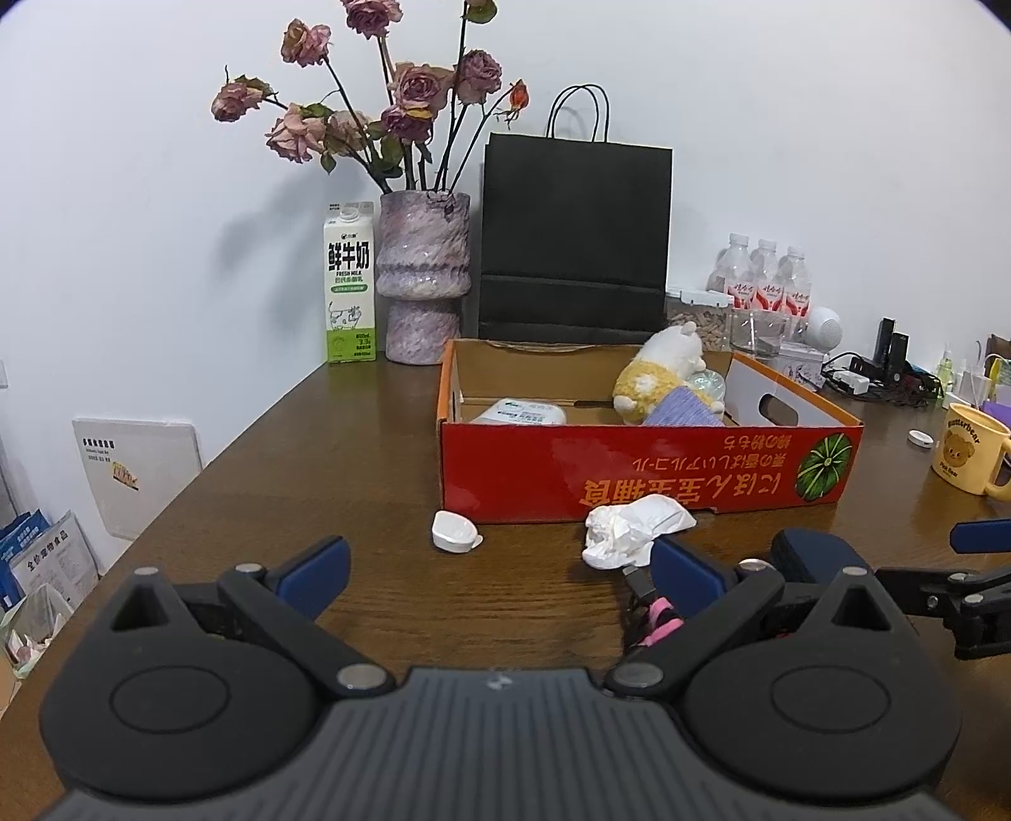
Taking the crumpled tissue at (631, 527) as reference, the vase at (423, 278) appears on the left side in the photo.
the location of the crumpled tissue at (631, 527) relative to the milk carton at (349, 281), in camera left/right, up/down, forward/back: 28.9cm to the right, 25.9cm down and 35.5cm back
The side of the image the crumpled tissue at (631, 527) must move toward to reach the small white cap at (454, 532) is the left.
